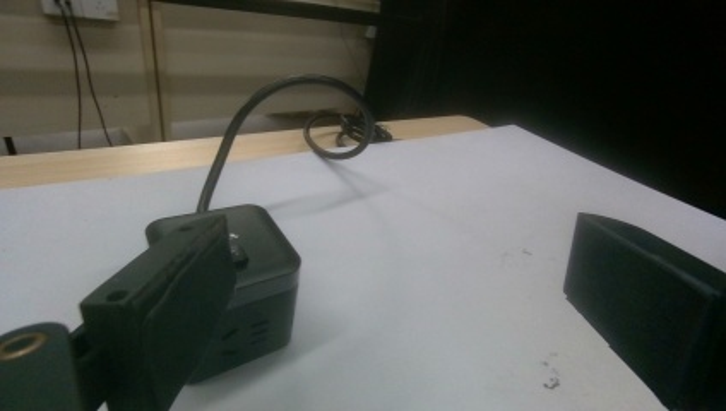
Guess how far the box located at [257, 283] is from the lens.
162 mm
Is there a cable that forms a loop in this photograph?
Yes, a dark cable curves upward and forms a loop.
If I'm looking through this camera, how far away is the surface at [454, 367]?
211 mm
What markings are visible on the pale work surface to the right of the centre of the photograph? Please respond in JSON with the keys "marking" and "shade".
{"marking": "small smudges or scuffs", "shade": "dark"}
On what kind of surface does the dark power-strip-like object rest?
It rests on a tabletop with a smooth, pale covering.
